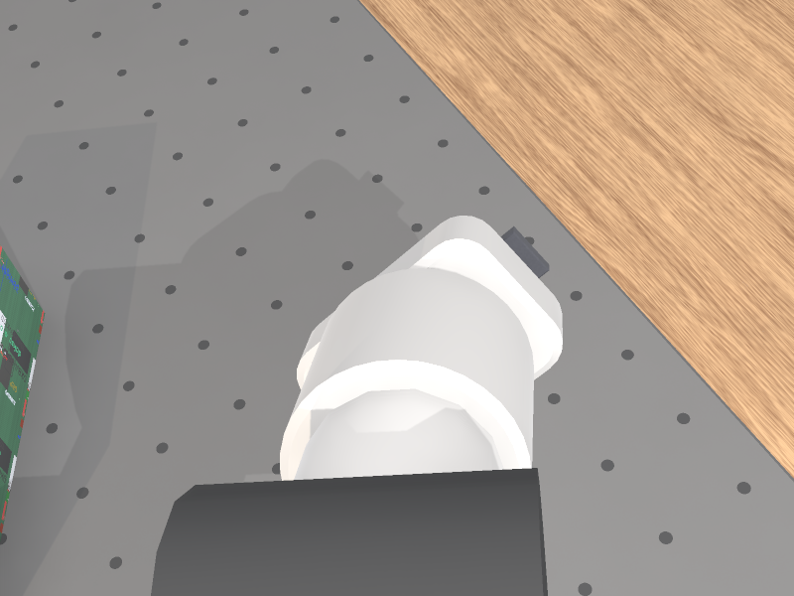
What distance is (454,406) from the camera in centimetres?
33.0

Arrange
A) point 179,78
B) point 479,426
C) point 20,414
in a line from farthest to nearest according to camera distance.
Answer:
point 179,78 > point 20,414 > point 479,426

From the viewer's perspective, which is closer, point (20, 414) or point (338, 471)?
point (338, 471)

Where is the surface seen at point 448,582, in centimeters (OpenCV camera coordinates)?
(1.0, 5.7, 24.7)

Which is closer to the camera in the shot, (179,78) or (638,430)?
(638,430)

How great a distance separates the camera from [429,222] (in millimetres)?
626

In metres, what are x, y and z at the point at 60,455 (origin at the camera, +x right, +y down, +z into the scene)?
(-0.158, 0.074, 0.575)

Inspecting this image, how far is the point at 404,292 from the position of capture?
0.375m

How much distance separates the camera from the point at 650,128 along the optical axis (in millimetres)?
1474

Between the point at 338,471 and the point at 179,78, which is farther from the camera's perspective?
the point at 179,78

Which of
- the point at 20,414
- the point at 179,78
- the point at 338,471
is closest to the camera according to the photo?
the point at 338,471

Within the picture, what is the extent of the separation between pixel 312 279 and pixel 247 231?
0.162 feet

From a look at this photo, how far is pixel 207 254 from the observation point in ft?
2.077

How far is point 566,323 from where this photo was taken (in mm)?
579

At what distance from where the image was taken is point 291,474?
34.7 cm

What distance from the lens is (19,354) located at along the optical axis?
589 mm

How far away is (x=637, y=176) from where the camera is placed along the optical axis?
143.5 centimetres

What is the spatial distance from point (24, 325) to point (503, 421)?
338 mm

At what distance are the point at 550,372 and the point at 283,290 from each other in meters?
0.141

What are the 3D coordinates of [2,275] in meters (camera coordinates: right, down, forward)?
(-0.185, -0.010, 0.578)

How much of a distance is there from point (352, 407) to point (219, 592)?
0.087m

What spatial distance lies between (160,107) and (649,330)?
0.309 m

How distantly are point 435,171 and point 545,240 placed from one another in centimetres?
7.5
